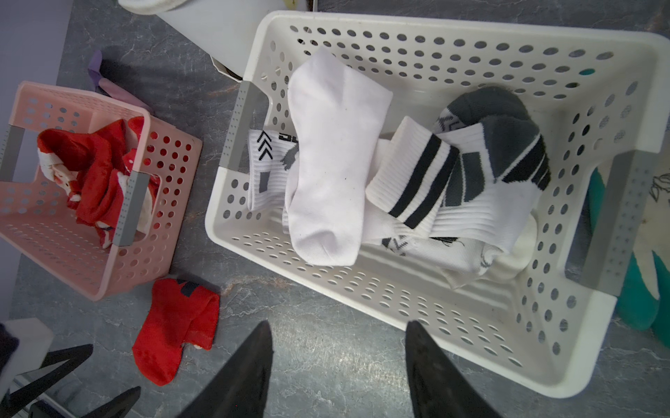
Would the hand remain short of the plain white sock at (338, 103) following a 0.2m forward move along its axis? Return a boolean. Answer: false
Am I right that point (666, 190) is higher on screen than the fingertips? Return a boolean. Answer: True.
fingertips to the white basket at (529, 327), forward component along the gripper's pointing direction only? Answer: Looking down the gripper's axis, the fingertips are behind the white basket by 0.060m.
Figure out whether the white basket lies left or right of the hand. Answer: To reach the white basket, the hand has to go right.
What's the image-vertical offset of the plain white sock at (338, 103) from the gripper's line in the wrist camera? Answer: To bring the jaws onto the plain white sock at (338, 103) vertically in the wrist view, the gripper should travel 0.070m up.
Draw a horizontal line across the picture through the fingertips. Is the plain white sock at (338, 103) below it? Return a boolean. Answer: False.
